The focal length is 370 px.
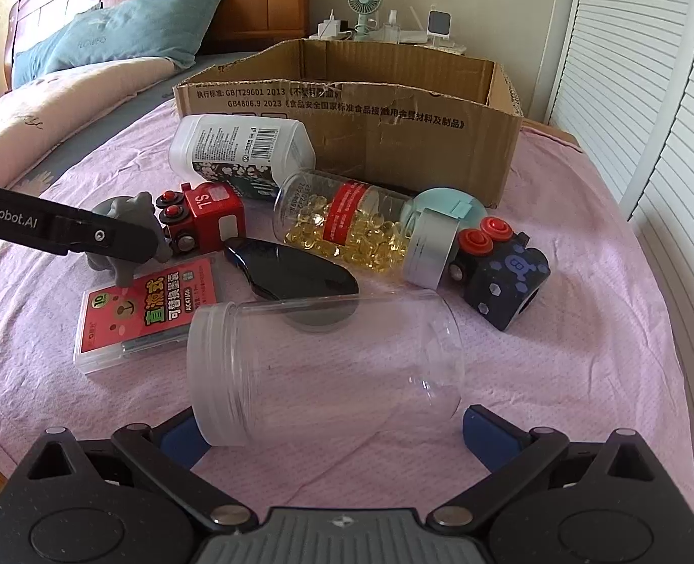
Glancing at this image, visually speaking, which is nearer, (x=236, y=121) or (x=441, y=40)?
(x=236, y=121)

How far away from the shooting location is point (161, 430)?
91mm

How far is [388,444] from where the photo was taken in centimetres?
13.7

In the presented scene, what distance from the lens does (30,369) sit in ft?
0.493

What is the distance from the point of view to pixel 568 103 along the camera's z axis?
3.022ft

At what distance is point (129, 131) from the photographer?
376mm

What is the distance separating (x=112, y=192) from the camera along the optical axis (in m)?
0.275

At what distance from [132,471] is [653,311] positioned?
281mm

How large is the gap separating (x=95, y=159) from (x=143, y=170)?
0.324 feet

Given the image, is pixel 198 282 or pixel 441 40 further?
pixel 441 40

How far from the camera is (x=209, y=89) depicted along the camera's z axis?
234 millimetres

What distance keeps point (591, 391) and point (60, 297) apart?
31.1 centimetres

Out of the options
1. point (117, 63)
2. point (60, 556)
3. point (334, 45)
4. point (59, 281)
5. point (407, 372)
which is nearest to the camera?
point (60, 556)

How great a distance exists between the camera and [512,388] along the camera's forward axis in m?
0.155

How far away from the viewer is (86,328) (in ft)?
0.527

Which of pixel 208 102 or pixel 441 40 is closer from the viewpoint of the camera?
pixel 208 102

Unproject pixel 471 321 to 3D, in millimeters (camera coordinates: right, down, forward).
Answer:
(63, 19, 183)

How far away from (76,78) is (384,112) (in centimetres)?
85.9

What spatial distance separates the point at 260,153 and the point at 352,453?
163 millimetres

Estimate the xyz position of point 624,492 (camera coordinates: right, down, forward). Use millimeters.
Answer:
(54, 38, 49)

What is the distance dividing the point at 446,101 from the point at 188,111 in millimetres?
188

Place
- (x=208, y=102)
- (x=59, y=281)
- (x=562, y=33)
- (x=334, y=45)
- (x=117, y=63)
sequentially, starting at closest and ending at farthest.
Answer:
(x=59, y=281) < (x=208, y=102) < (x=334, y=45) < (x=117, y=63) < (x=562, y=33)

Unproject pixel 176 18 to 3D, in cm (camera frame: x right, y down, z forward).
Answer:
(-48.2, -78.1, 81.0)
